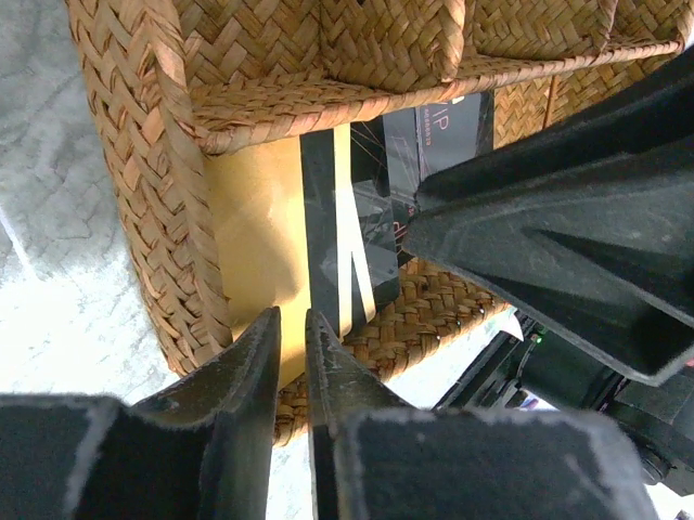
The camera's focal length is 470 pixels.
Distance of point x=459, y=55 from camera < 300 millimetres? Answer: Yes
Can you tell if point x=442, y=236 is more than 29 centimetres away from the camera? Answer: No
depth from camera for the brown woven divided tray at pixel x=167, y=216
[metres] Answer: 0.110 metres
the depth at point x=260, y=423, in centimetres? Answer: 9.5 centimetres
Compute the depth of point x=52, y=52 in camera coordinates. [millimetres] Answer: 119 millimetres
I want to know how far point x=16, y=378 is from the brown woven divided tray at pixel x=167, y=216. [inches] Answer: 3.6 inches
